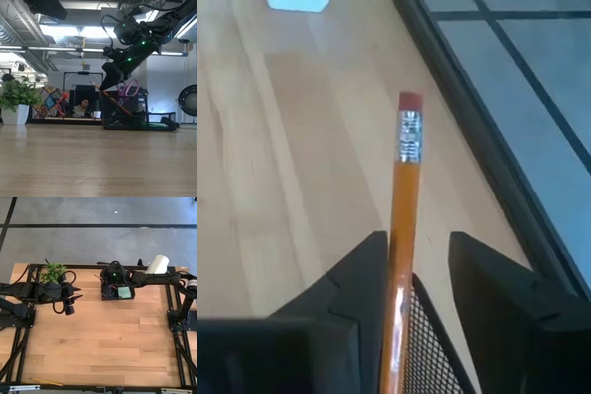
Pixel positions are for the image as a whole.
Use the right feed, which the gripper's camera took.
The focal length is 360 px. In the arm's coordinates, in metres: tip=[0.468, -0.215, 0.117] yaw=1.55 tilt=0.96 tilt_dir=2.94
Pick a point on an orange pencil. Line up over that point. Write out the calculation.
Orange pencil: at (404, 208)
Going straight down, the gripper lands at: (348, 337)
Error right in the image ≈ -0.007 m (as if seen from straight overhead; perspective puts the point's pixel right of the landing spot)
Error up in the image ≈ 0.011 m
Image right, in the arm's axes = (cos(yaw), sin(yaw)) = (cos(1.55), sin(1.55)) = (0.021, 1.000)
Image up, in the arm's axes = (-sin(yaw), cos(yaw)) = (-1.000, 0.021)
Move = error right × image right + error up × image up = -0.007 × (0.021, 1.000) + 0.011 × (-1.000, 0.021) = (-0.011, -0.007) m
Target = tip + move = (0.468, -0.215) + (-0.011, -0.007) = (0.457, -0.222) m
Distance to move = √((-0.011)² + (-0.007)²) = 0.013 m
Lined up before moving (within 0.02 m)? 0.013 < 0.02, so yes
